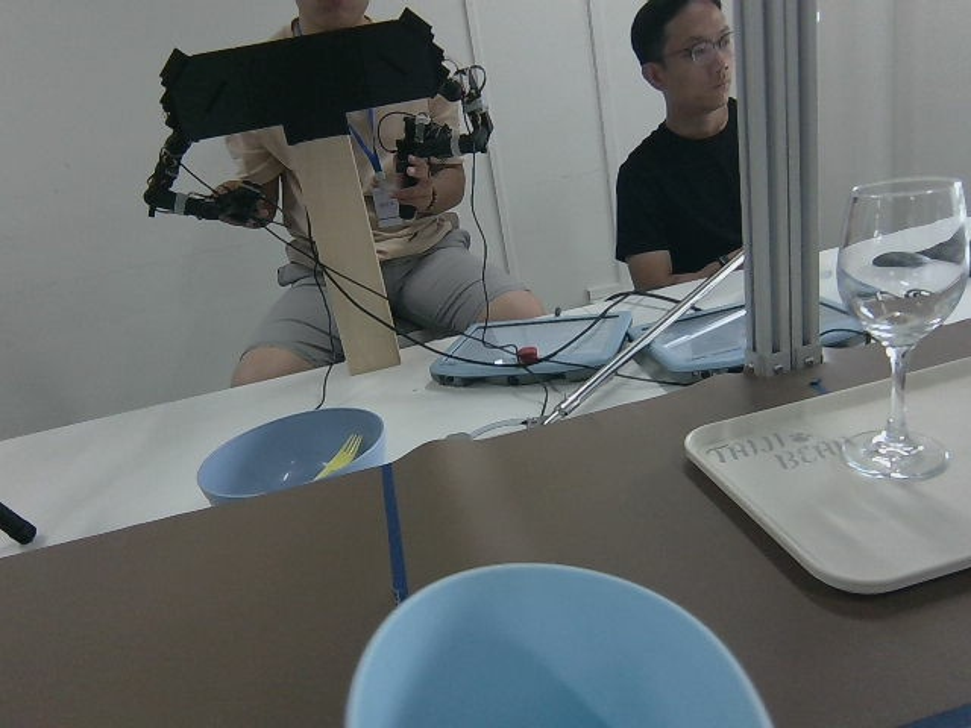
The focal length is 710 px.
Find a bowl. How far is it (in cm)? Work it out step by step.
Pixel: (278, 455)
Edges: (197, 475), (382, 428)
Apparent span = √((382 - 197)² + (475 - 428)²) = 191 px
Physical span ≈ 19.6 cm
Depth = focal length × physical span / apparent span = 710 × 19.6 / 191 = 72.9 cm
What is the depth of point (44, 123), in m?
2.113
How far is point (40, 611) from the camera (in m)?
0.528
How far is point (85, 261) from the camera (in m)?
2.260
